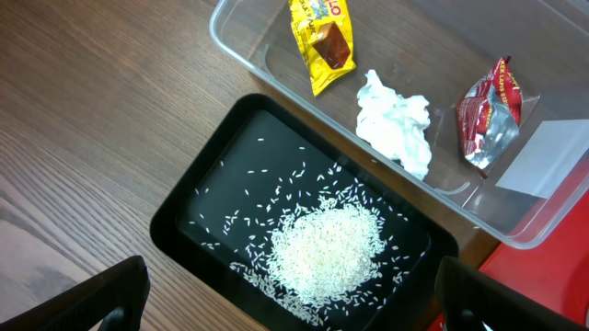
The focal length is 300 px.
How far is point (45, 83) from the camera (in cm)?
33.5
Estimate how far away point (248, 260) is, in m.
0.336
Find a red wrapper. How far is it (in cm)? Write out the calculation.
Position in the image: (490, 107)
Endpoints: (467, 93), (517, 133)
Size in the image = sqrt((517 - 467)**2 + (133 - 93)**2) = 64 px
True size ~ 6.1 cm
Depth = focal length * true size / size in the image = 300 * 6.1 / 64 = 28.6 cm
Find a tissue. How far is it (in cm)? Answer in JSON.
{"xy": [393, 116], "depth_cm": 29.6}
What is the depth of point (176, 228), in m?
0.336
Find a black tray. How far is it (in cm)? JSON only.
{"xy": [207, 198], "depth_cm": 33.5}
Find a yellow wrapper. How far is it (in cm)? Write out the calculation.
Position in the image: (316, 13)
Endpoints: (299, 48), (352, 36)
Size in the image = sqrt((352 - 299)**2 + (48 - 36)**2) = 54 px
True size ~ 5.3 cm
Depth = focal length * true size / size in the image = 300 * 5.3 / 54 = 29.4 cm
